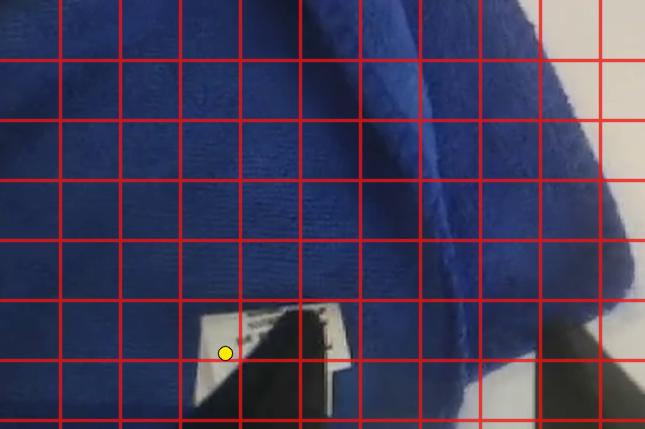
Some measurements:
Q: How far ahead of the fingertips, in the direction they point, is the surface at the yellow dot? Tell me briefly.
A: I'd say 0.031 meters.
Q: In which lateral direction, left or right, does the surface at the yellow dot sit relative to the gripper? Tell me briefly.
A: It's left for the surface at the yellow dot.
